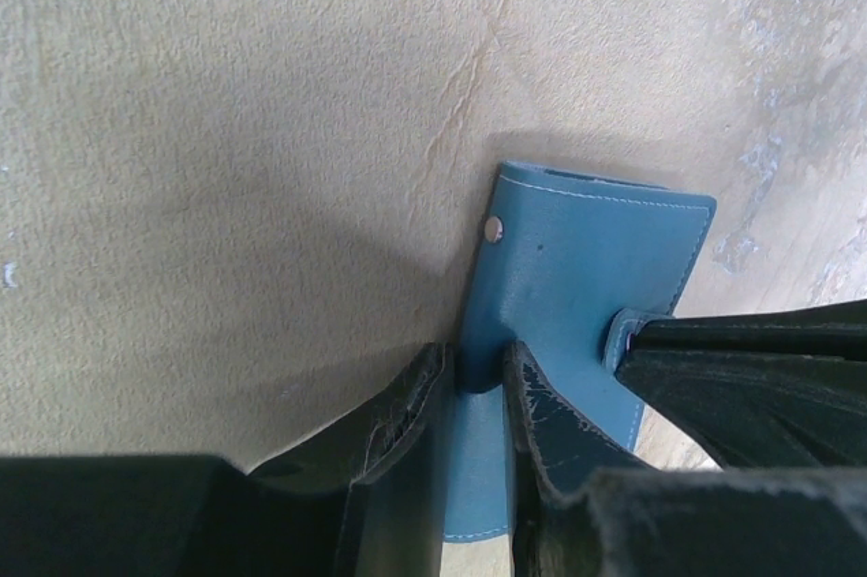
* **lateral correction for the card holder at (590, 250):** right
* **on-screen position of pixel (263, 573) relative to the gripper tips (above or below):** below
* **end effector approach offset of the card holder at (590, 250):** 2.1 cm
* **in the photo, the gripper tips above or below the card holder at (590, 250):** below
